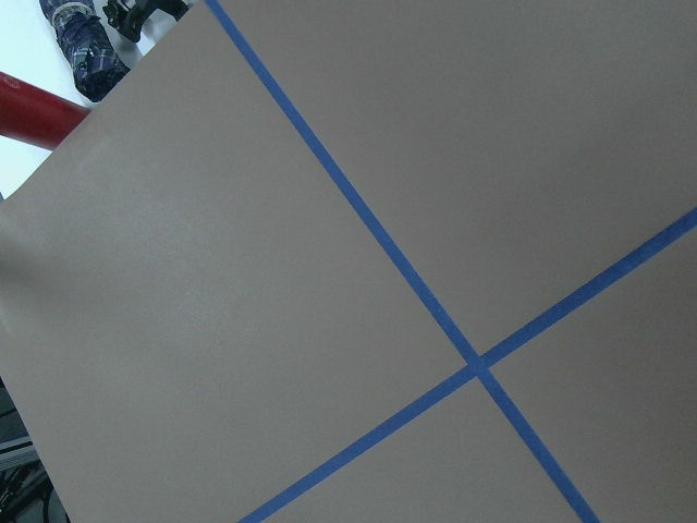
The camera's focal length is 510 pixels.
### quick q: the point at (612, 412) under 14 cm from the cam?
no

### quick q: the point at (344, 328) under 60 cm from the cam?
yes

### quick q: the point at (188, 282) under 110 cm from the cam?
yes

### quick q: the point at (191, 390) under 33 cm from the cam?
no

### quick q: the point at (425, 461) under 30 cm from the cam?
no

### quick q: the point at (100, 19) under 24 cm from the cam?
no

